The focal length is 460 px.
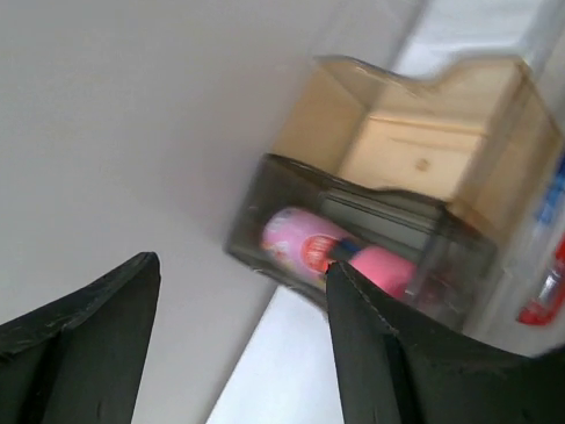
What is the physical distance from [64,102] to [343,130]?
0.211 metres

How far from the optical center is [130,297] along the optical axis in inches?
4.66

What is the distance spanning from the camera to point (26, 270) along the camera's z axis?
0.260m

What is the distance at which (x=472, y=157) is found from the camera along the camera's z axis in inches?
8.67

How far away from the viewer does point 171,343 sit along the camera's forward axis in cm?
33.4

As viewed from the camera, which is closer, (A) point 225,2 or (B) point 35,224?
(B) point 35,224

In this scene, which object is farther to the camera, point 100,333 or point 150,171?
point 150,171

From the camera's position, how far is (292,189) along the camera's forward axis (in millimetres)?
346

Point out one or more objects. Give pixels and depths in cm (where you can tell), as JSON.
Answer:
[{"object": "pink stubby cylinder", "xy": [334, 254]}, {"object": "tan box", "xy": [433, 144], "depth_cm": 32.2}]

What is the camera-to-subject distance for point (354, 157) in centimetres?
37.1

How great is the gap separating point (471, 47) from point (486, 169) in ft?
0.487

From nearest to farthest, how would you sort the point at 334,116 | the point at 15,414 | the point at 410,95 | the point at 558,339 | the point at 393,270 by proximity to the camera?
the point at 15,414 < the point at 558,339 < the point at 393,270 < the point at 410,95 < the point at 334,116

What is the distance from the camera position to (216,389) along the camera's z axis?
37.1 cm

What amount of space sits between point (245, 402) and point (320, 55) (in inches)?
10.62

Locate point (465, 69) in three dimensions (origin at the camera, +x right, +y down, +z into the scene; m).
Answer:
(0.099, -0.077, 0.251)

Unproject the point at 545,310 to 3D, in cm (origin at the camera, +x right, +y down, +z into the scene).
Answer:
(12.8, 4.8, 22.6)

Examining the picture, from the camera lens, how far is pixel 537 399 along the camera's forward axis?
0.044m

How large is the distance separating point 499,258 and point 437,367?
21.2 cm
